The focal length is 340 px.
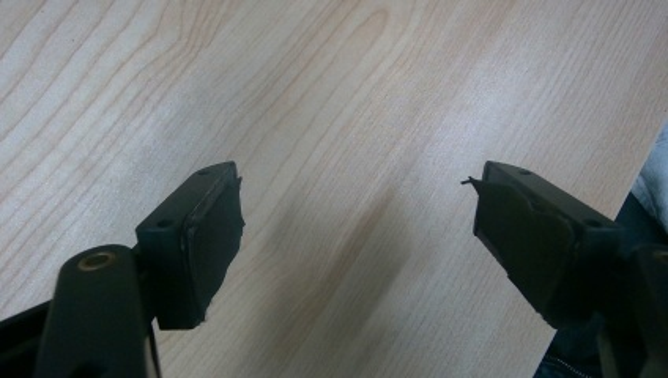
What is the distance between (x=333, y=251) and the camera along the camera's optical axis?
0.424 ft

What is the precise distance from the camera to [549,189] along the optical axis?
81 mm

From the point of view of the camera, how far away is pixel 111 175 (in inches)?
4.90

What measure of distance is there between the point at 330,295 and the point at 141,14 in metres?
0.13

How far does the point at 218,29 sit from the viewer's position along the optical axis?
132mm

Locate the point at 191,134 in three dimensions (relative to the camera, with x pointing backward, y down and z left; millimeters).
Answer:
(-128, -21, 54)

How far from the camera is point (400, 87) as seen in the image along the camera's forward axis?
0.14m

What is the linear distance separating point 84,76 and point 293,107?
78 millimetres

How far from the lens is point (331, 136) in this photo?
133mm

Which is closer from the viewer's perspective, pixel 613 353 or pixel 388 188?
pixel 613 353

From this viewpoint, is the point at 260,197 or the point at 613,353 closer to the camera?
the point at 613,353

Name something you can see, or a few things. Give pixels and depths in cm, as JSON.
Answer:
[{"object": "wooden table", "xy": [331, 118], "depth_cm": 13.3}]

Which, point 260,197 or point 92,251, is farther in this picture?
point 260,197

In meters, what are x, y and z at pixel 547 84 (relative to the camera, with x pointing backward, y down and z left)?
(-0.143, -0.044, -0.090)

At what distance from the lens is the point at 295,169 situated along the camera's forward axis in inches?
5.14

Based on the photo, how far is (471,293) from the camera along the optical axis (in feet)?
0.43

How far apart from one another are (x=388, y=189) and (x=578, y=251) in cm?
7.3

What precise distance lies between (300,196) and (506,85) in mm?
96
